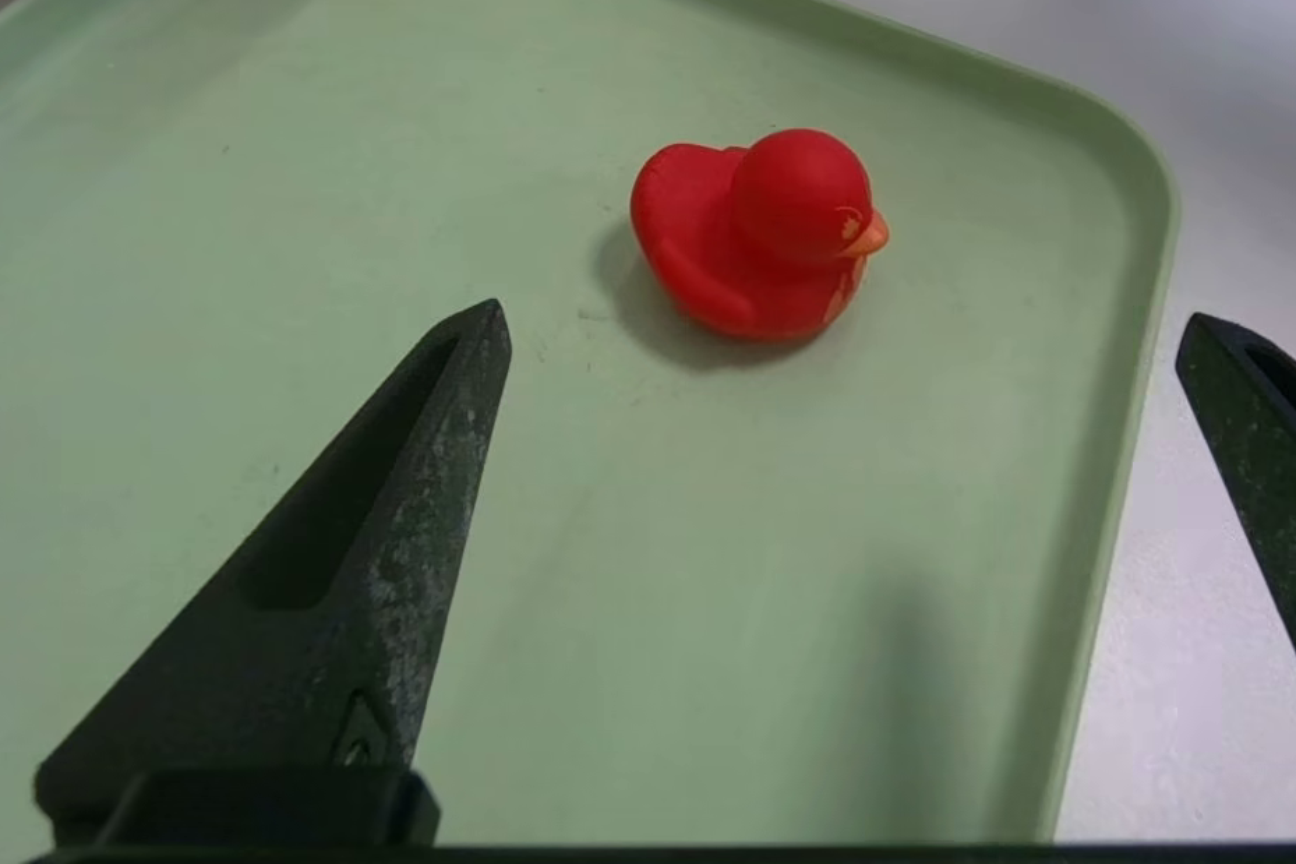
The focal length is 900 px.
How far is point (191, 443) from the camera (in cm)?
16.9
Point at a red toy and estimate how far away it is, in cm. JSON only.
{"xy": [759, 231], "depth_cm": 17.2}
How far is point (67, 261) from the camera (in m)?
0.186
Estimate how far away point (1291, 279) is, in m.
0.220
